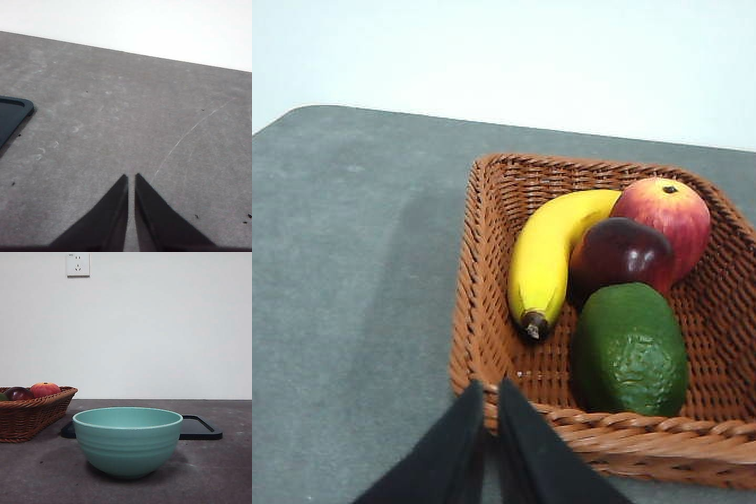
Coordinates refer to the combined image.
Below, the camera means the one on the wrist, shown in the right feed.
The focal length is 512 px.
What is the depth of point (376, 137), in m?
0.620
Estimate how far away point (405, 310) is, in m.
0.338
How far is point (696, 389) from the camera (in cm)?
29.0
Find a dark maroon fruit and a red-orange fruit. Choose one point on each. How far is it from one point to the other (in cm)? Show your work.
Dark maroon fruit: pixel (625, 251), depth ≈ 30.2 cm
Red-orange fruit: pixel (664, 213), depth ≈ 33.6 cm
Difference across the image ≈ 4.3 cm
Depth difference = 33.6 - 30.2 = 3.4 cm
Straight-line distance = sqrt(difference across the image^2 + depth difference^2) = sqrt(4.3^2 + 3.4^2) = 5.5 cm
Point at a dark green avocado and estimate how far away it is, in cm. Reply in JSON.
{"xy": [632, 351], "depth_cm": 23.9}
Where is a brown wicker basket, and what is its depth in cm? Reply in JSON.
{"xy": [754, 340], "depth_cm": 29.7}
